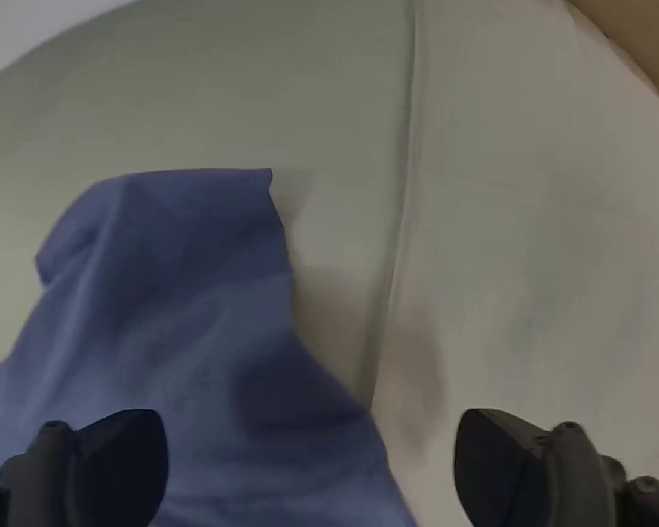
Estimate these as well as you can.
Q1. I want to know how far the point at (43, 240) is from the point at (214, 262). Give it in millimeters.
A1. 137 millimeters

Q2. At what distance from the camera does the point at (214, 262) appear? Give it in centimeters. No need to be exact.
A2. 15 centimeters

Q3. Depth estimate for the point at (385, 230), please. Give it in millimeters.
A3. 159 millimeters

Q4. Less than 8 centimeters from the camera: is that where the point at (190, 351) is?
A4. no

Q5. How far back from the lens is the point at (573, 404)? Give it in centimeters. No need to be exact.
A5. 12 centimeters

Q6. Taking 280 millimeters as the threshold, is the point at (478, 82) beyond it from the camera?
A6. no

